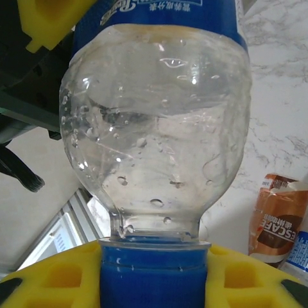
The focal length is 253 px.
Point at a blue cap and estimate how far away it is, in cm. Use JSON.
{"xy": [154, 263], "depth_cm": 6.6}
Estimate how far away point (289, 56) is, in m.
0.474
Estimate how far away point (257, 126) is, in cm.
44.7
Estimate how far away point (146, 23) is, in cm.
6.6
